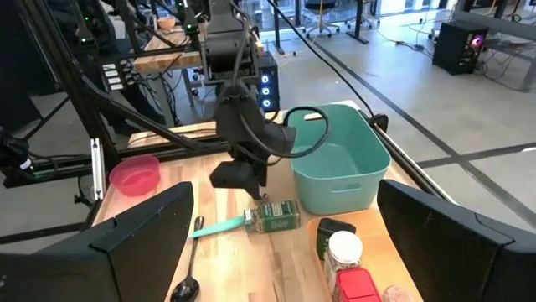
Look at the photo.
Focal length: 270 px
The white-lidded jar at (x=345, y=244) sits 12 inches from the gripper's fingertips.
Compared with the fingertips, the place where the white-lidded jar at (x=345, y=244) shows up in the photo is lower.
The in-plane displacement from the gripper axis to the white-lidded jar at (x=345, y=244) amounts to 4 inches to the right and 8 inches down.
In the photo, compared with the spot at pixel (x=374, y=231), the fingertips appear higher.
